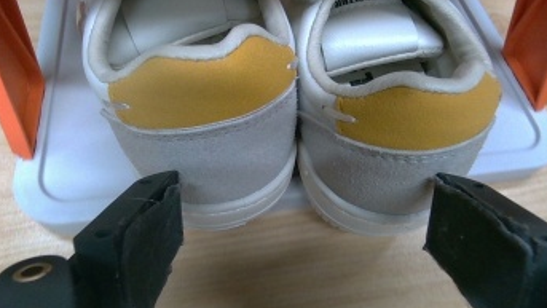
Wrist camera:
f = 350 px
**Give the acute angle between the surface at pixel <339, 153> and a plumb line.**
9°

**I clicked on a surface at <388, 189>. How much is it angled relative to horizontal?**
73°

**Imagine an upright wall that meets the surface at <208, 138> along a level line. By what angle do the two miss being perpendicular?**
71°

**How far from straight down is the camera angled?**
29°

